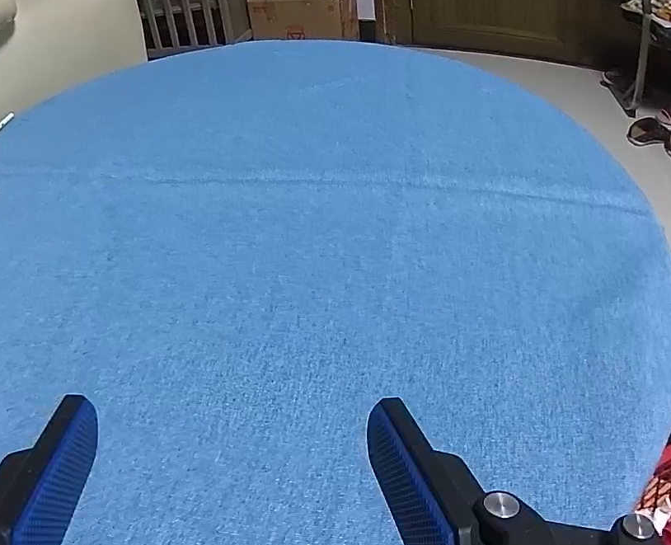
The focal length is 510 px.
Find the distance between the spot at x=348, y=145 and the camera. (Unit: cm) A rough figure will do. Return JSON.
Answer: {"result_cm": 50}
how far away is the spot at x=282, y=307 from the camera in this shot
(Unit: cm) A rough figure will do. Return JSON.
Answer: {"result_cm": 34}
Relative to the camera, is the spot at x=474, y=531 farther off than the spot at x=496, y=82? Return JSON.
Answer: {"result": false}
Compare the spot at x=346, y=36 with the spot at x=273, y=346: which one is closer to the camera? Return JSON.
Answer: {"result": "spot at x=273, y=346"}
